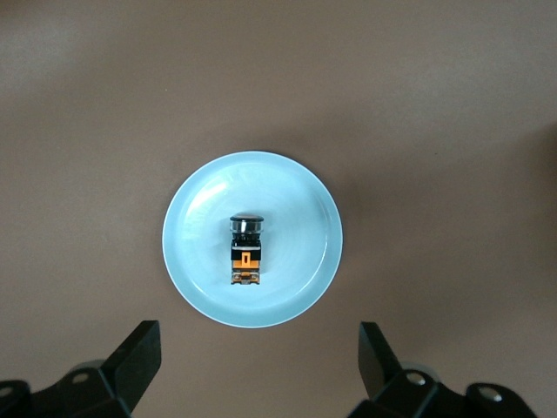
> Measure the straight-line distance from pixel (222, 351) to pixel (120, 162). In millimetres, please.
233 mm.
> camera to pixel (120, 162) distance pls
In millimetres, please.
345 mm.
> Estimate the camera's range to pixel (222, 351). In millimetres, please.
380 mm.
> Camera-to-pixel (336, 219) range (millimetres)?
354 mm.
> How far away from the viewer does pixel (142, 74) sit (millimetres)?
336 mm.
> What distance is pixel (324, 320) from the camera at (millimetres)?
386 mm.
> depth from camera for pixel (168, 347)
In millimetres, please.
374 mm.
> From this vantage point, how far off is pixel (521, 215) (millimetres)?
389 mm.
